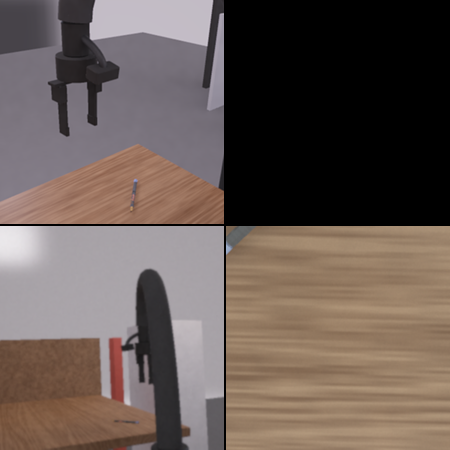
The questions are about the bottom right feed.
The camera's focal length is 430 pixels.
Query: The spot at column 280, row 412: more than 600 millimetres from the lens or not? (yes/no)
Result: no
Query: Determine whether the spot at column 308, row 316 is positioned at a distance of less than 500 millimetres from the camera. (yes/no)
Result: yes
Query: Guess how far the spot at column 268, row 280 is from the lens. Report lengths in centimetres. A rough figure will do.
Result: 25
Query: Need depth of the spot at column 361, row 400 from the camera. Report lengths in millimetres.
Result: 257
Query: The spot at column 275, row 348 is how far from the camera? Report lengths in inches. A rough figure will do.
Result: 10
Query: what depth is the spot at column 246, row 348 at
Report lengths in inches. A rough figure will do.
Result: 10
